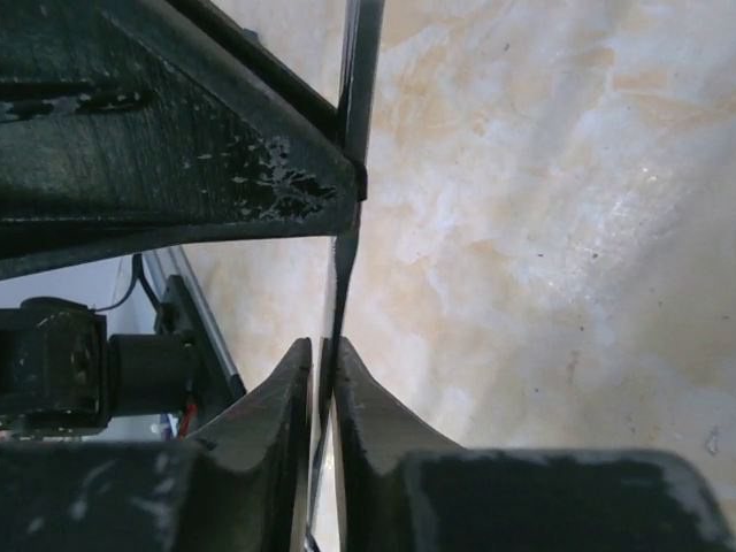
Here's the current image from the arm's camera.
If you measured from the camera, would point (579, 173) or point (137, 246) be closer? That's point (137, 246).
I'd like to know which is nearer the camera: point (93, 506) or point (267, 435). Point (93, 506), it seems.
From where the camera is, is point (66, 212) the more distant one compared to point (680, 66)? no
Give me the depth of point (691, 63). Somewhere near 13.6 cm.
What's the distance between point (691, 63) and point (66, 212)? Looks like 15.3 cm.
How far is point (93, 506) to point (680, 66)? That's roughly 16.5 cm.
